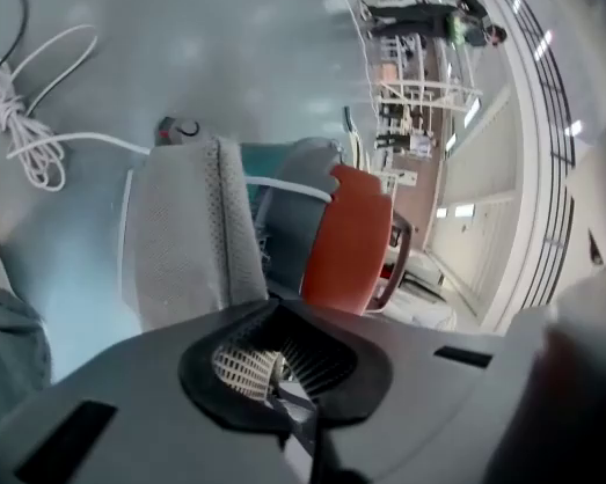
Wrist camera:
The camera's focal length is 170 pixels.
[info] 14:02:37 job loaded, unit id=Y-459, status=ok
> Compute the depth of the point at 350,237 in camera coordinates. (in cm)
15.0
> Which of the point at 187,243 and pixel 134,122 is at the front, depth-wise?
point at 187,243
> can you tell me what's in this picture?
it's a fisheye view from a gripper over a bluish-grey surface, with a grey textured item, a reddish-orange piece and a white cable close by, and people and white frames in a big room behind.
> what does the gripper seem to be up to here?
it seems to be reaching for or handling the grey and orange items in front of it, though the exact task isn't clear.
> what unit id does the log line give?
the unit id is Y-459.
